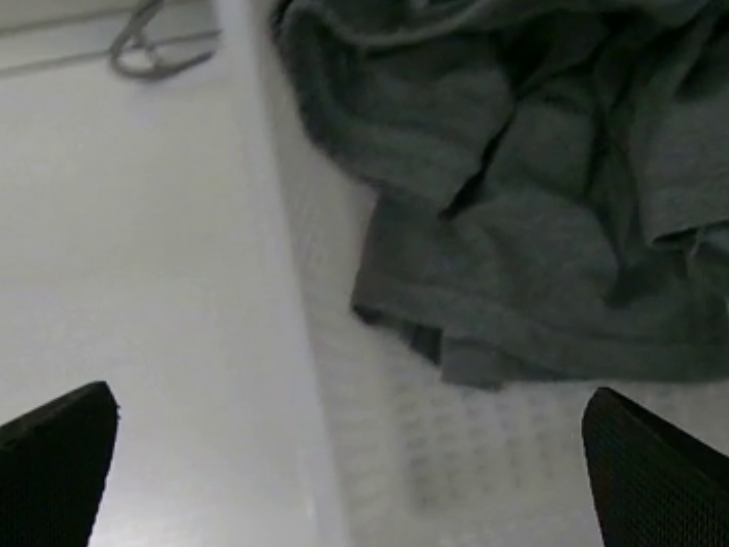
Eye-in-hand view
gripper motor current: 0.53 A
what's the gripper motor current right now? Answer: The gripper motor current is 0.53 A.
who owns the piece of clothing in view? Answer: I can't tell who owns it from a photo.
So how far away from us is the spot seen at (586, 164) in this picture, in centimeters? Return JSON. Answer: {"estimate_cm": 40.4}
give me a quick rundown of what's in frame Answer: A dark grey cloth garment lies in a white perforated plastic basket on a pale surface, with a thin dark curved object at the top left and two black gripper fingertips at the bottom corners.
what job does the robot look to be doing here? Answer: It looks like it's handling laundry, either picking a garment out of a container or putting one in.
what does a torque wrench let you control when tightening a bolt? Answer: The amount of torque applied
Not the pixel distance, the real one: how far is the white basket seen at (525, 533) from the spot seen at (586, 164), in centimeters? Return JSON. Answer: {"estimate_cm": 18.6}
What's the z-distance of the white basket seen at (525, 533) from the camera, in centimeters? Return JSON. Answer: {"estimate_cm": 39.2}
